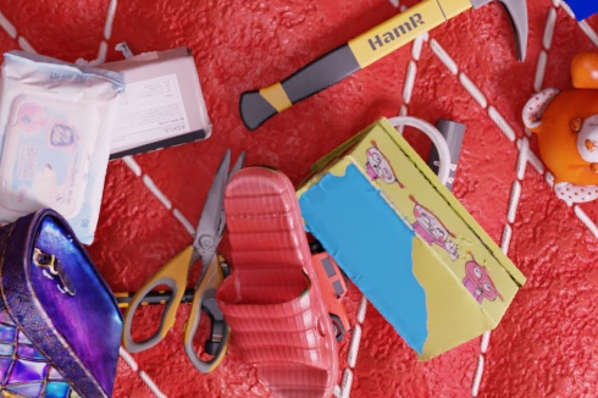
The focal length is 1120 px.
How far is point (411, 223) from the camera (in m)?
1.060
